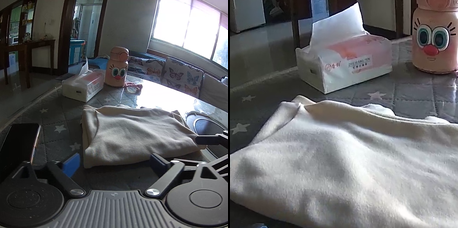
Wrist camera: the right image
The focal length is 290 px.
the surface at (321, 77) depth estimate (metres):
0.391
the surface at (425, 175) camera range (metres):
0.214
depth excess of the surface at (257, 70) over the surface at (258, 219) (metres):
2.392
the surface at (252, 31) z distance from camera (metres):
4.260
